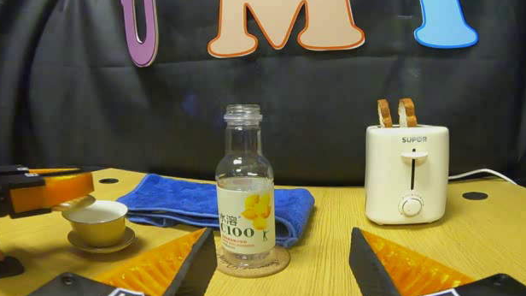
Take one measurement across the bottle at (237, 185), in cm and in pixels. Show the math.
True span ≈ 5.8 cm
Edges: (217, 186), (273, 184)
Apparent span = sqrt((273 - 217)^2 + (186 - 184)^2) = 56 px
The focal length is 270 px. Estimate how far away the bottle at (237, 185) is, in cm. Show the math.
Depth = focal length * true span / apparent span = 270 * 5.8 / 56 = 28.0 cm
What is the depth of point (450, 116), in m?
0.547
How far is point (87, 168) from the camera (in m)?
0.775
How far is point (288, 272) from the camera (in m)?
0.256
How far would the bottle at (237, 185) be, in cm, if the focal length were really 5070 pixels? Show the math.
Depth = focal length * true span / apparent span = 5070 * 5.8 / 56 = 525.1 cm
